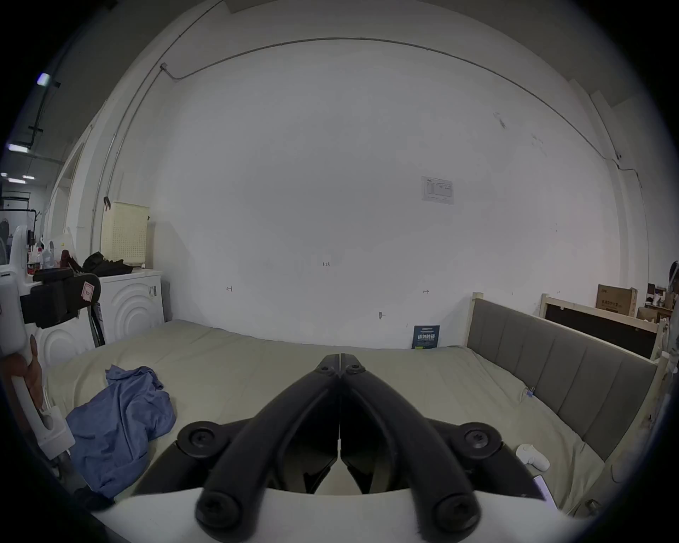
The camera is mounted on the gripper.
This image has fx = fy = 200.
What's the camera-distance offset of the point at (442, 142) beyond the point at (245, 388)? -> about 18.2in
Judge whether the point at (235, 251) lies more than 30in away from the camera. (Y/N) -> Y
camera to the point at (209, 142) distance pls -> about 45.9in
The point at (235, 251) to the point at (238, 135), how far? -> about 35.2in
The point at (329, 255): more than 90in from the lens or not? (Y/N) -> N
How far back from the lens is the point at (366, 349)? -> about 43.9in
